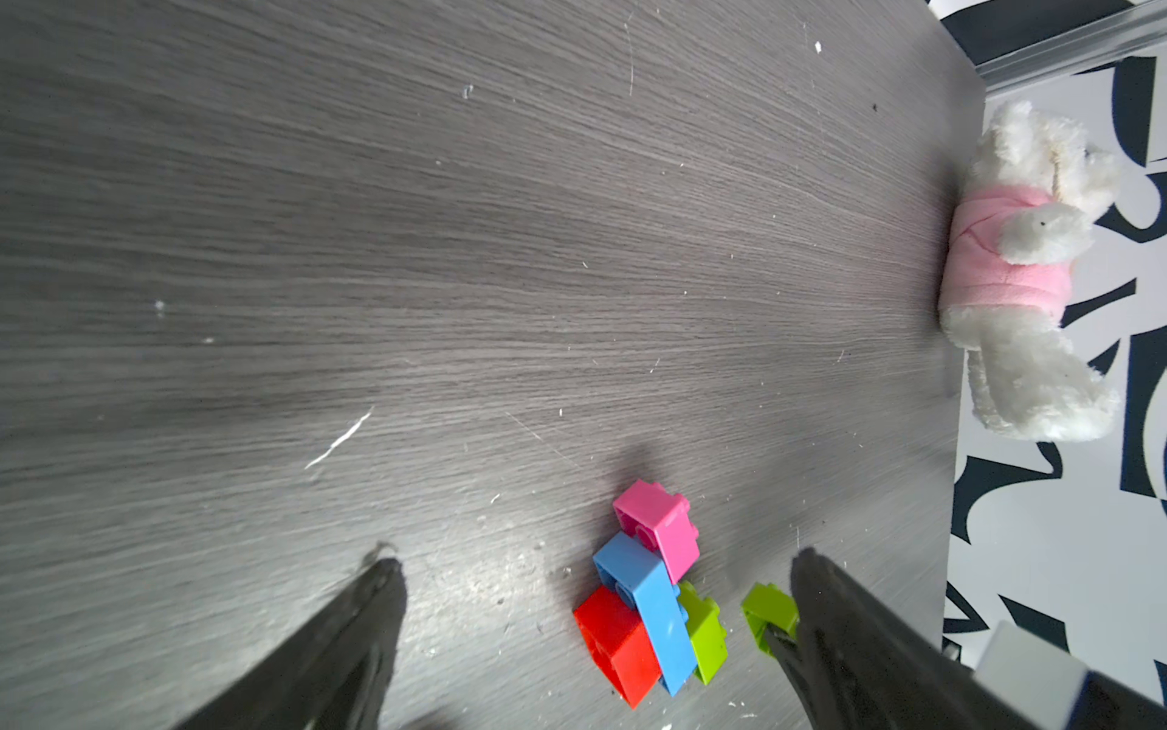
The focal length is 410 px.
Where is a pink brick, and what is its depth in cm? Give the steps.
Position in the image: (650, 510)
Endpoints: (643, 544), (687, 502)
Size in the image = sqrt((687 - 643)^2 + (544 - 502)^2) = 61 px
Real size: about 2.8 cm
Depth = focal length * real size / size in the image = 410 * 2.8 / 61 = 18.8 cm
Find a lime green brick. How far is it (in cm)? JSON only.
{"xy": [707, 634], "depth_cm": 19.7}
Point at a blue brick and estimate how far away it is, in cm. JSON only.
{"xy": [634, 573], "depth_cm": 17.9}
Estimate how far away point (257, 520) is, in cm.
12.4
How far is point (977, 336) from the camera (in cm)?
39.7
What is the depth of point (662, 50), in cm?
20.5
